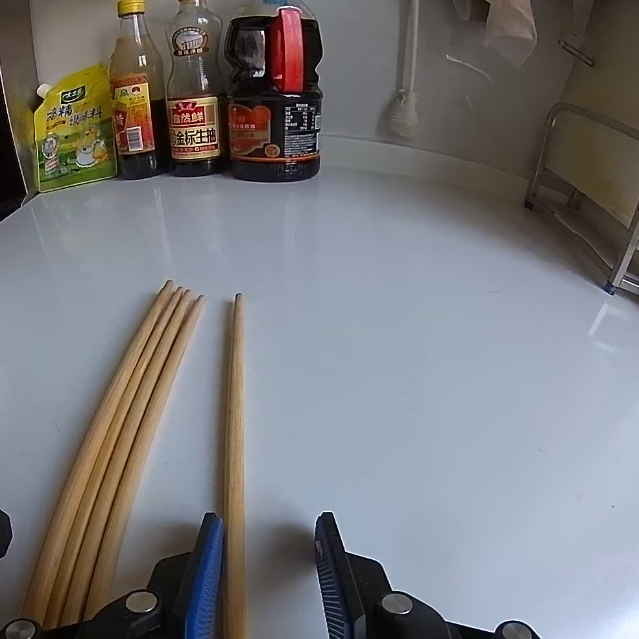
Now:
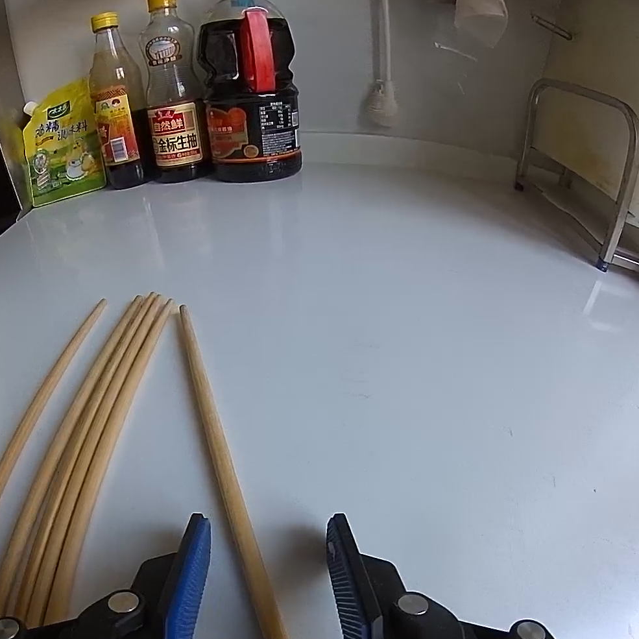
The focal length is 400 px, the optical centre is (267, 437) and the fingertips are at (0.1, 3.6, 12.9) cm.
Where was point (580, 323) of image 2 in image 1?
[587, 344]
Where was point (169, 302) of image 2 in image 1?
[199, 295]
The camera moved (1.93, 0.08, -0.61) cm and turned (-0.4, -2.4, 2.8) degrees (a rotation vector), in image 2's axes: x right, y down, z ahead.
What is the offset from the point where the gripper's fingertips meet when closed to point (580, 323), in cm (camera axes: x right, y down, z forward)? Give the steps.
In image 1: (587, 344)
Lens distortion: too large to triangulate
Depth by eye ≈ 19.3 cm
Right of the camera ≈ 20.3 cm
Down from the camera ≈ -7.4 cm
From the fingertips = (right, down, depth) - fingertips = (20.3, -7.4, 19.3) - (0.1, 3.6, 12.9) = (20.2, -11.0, 6.4) cm
Between the fingers? no
